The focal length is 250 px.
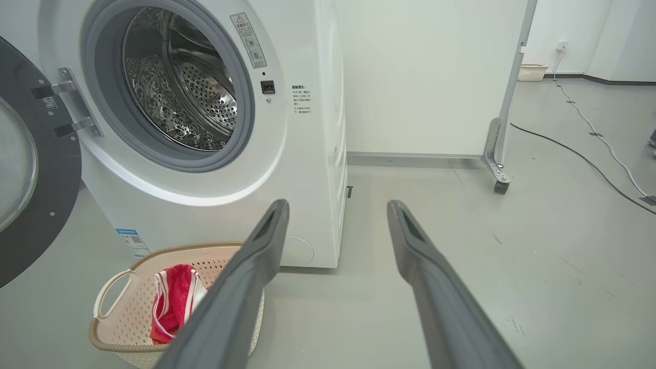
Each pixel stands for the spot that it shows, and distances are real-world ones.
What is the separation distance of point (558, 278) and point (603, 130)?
4.125 feet

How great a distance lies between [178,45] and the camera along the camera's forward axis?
71.8cm

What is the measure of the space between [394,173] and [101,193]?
93.5 centimetres

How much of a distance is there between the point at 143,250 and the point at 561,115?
7.165ft

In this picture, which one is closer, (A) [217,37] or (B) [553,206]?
(A) [217,37]

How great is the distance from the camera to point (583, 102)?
167.3 centimetres

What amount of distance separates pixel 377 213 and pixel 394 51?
53.6 cm

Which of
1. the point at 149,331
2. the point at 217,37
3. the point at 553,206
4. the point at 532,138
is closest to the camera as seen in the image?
the point at 217,37

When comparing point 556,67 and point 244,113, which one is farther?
point 556,67

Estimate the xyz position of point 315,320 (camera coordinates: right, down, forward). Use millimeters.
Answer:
(-23, 292, 537)

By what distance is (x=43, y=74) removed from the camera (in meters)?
0.416

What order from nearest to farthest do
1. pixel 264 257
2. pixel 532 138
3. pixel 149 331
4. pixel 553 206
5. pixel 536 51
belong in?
pixel 264 257 → pixel 149 331 → pixel 553 206 → pixel 532 138 → pixel 536 51

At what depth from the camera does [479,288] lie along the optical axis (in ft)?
1.898

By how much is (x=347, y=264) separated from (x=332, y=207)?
21.7 centimetres

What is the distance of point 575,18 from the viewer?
2175 millimetres

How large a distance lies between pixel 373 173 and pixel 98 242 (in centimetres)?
99.8

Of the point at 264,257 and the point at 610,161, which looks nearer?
the point at 264,257

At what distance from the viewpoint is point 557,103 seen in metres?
1.703

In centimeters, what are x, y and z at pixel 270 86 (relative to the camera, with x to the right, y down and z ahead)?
(-9.1, -15.5, 40.9)

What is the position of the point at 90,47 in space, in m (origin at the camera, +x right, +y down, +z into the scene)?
(-0.395, -0.226, 0.407)

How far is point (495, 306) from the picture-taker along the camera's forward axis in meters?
0.537

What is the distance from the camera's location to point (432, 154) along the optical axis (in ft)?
3.355

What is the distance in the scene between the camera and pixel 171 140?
57.0 cm
